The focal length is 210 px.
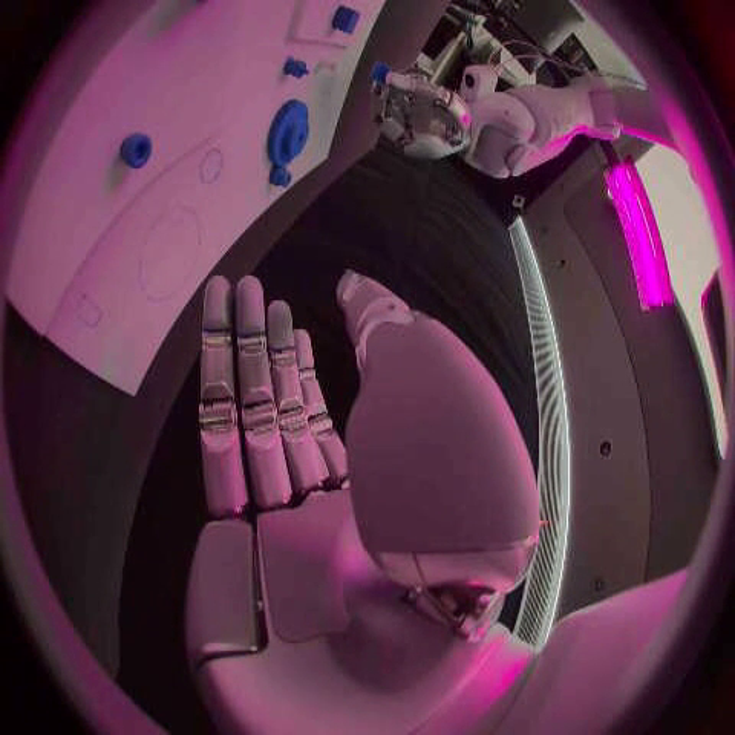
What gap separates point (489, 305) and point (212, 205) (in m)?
1.501

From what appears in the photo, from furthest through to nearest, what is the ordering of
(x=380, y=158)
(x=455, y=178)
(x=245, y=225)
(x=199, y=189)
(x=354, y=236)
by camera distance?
(x=455, y=178)
(x=380, y=158)
(x=354, y=236)
(x=245, y=225)
(x=199, y=189)

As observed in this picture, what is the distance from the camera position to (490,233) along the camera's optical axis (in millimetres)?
1659

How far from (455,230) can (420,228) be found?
0.417 metres

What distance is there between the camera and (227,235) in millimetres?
176

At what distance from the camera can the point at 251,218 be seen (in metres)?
0.206

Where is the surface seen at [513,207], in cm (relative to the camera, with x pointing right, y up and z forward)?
(198.7, 167.5, 195.2)

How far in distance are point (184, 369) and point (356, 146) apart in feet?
1.800

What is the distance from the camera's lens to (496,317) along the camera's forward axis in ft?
4.040

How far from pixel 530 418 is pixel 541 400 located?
0.147 m

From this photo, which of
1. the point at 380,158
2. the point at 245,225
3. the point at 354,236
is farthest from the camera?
the point at 380,158

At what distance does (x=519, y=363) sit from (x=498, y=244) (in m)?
1.092

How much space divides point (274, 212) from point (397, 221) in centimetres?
98.9

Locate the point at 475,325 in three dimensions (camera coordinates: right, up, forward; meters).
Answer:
(0.665, 0.197, 1.093)

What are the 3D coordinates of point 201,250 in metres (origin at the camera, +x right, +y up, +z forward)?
(-0.150, 0.088, 0.147)

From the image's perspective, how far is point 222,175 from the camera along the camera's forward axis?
122 mm

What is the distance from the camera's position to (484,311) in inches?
46.47

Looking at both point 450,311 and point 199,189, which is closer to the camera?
point 199,189

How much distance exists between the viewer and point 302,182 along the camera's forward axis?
29.4cm

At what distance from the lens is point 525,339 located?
1.373 meters

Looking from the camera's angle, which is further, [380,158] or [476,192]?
[476,192]

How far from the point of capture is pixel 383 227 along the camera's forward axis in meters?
1.000

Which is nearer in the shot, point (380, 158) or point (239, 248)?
point (239, 248)
